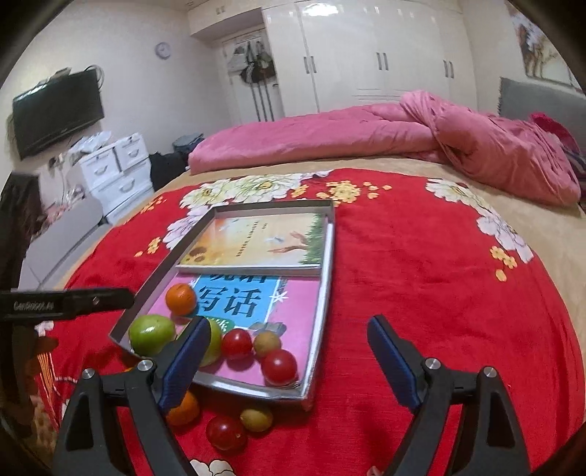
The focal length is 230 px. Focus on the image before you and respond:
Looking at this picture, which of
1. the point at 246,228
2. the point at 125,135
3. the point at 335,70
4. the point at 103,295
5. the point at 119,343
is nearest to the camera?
the point at 103,295

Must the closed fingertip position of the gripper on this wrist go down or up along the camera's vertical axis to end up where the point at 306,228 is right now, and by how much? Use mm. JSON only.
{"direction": "up", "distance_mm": 77}

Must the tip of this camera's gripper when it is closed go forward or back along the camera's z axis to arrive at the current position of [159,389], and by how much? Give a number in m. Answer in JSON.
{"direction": "back", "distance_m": 0.072}

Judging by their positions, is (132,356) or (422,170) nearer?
(132,356)

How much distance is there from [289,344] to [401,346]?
0.132 metres

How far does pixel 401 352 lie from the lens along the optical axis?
3.03 inches

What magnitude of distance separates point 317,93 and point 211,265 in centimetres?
258.5

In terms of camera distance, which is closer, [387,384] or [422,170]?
[387,384]

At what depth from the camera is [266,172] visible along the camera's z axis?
2.084 feet

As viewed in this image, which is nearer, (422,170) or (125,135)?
(422,170)

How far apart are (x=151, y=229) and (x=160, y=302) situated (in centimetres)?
25.1

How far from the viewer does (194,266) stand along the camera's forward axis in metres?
0.291

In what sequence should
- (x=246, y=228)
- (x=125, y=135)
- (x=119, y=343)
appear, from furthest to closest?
(x=125, y=135) > (x=246, y=228) > (x=119, y=343)

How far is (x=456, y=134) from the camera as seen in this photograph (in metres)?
0.382

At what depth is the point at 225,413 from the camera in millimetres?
149

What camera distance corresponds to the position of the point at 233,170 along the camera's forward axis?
28.81 inches

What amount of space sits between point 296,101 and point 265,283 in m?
2.633

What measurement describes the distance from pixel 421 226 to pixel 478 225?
0.104m

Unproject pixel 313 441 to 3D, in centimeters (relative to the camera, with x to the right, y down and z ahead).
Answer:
(1.7, 13.5, 12.1)

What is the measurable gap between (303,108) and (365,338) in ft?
8.851

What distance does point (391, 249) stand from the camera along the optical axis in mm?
264

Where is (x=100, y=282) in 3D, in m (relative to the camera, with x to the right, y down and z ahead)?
(-0.365, 0.051, 0.314)

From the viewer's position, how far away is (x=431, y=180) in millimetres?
394

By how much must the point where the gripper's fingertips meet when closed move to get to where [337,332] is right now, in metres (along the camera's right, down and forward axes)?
(0.041, 0.033, 0.065)

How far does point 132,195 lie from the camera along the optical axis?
1.225m

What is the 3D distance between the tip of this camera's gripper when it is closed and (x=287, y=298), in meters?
0.112

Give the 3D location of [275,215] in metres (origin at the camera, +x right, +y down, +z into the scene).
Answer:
(-0.026, -0.070, 0.381)
